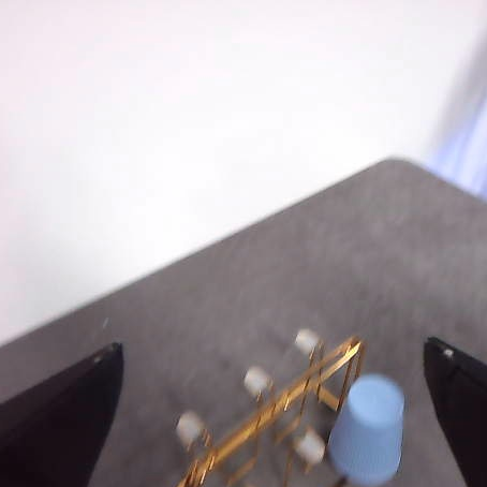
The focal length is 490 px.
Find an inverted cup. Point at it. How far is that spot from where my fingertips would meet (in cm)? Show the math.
Where the fingertips would meet: pixel (273, 356), depth ≈ 13.3 cm
Inverted cup: pixel (367, 431), depth ≈ 49.4 cm
Forward = object depth − fingertip depth = 49.4 − 13.3 = 36.1 cm
Right of the fingertips ≈ 9.4 cm
Down from the fingertips ≈ 14.9 cm
Straight-line distance = √(forward² + right² + down²) = √(36.1² + 9.4² + 14.9²) = 40.2 cm
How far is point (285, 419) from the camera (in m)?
0.656
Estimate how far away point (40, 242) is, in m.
0.685
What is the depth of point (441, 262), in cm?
88.4
